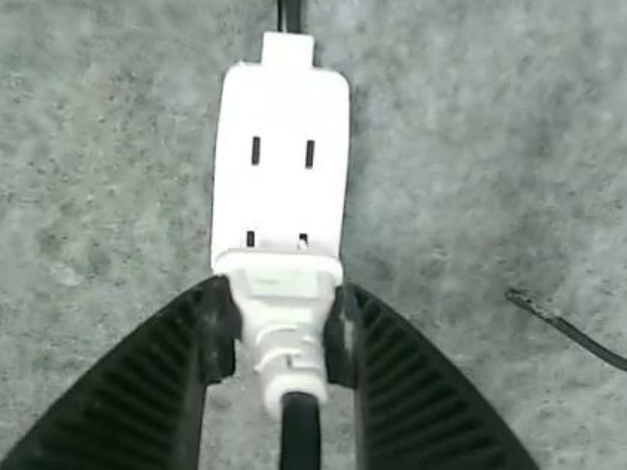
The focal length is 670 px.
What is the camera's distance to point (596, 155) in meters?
0.184

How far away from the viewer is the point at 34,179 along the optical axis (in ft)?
0.546

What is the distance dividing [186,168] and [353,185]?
1.75 inches

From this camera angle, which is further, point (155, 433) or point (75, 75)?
point (75, 75)

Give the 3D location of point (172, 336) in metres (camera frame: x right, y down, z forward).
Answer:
(-0.024, 0.017, 0.115)

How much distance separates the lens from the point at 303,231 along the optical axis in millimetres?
146

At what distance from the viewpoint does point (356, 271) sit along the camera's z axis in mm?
189

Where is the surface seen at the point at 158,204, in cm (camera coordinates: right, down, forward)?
(-4.1, -0.8, 17.7)

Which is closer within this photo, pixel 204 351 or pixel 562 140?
pixel 204 351

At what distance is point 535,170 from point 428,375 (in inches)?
3.82

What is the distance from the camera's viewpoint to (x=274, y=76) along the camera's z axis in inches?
5.58

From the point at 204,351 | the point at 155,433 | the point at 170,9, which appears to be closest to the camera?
the point at 155,433

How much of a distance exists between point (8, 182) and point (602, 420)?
195 mm

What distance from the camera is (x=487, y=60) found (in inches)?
6.94

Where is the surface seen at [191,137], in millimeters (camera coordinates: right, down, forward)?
(-31, -25, 170)

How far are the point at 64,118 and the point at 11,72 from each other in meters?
0.015

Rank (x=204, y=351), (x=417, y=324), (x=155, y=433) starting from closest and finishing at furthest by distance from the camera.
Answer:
1. (x=155, y=433)
2. (x=204, y=351)
3. (x=417, y=324)

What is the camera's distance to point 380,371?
111 mm

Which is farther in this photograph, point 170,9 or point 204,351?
point 170,9

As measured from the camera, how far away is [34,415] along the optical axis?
0.202 m

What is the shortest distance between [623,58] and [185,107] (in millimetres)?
116

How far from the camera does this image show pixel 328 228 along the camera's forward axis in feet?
0.481

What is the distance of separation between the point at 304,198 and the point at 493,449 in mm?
70
